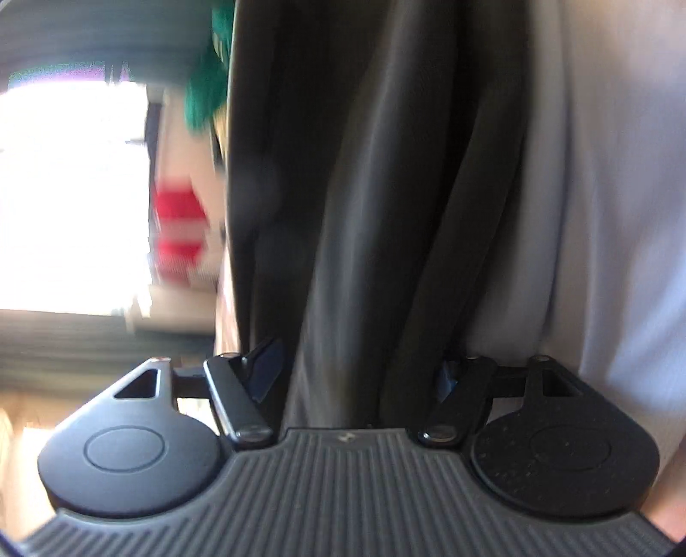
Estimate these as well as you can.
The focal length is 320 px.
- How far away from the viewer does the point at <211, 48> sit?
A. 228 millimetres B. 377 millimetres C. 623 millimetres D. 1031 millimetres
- D
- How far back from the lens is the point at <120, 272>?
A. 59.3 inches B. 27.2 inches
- A
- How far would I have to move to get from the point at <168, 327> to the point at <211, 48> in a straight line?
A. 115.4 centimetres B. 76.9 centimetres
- A
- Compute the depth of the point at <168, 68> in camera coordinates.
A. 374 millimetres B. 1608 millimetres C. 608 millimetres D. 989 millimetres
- D
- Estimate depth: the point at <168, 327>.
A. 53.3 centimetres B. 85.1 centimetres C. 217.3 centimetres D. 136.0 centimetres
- B
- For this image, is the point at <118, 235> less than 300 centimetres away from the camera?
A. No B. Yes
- B
